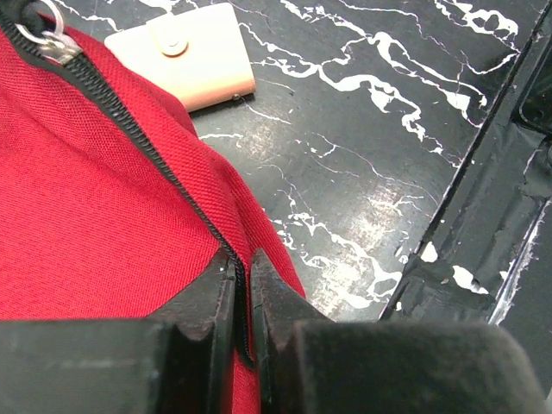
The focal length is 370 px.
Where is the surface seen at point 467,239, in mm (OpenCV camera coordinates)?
(143, 24, 288)

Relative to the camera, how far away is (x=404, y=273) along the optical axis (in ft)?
0.920

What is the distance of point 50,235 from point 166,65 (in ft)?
0.503

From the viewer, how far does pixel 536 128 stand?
0.998 ft

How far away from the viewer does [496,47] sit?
0.318 meters

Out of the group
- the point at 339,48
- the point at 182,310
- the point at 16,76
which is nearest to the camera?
the point at 182,310

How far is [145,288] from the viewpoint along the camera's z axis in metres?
0.187

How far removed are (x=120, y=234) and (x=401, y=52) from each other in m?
0.262

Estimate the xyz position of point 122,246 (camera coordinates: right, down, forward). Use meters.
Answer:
(-0.079, 0.020, 0.187)

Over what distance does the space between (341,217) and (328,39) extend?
0.488ft

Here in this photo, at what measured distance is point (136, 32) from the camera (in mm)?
284

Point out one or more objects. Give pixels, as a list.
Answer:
- metal zipper ring [41, 29]

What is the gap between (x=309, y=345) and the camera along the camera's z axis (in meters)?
0.034

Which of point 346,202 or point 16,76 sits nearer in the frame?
point 16,76

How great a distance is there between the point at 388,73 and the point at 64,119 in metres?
0.244

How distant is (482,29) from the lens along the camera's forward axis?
0.320 meters

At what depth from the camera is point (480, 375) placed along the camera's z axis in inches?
1.25
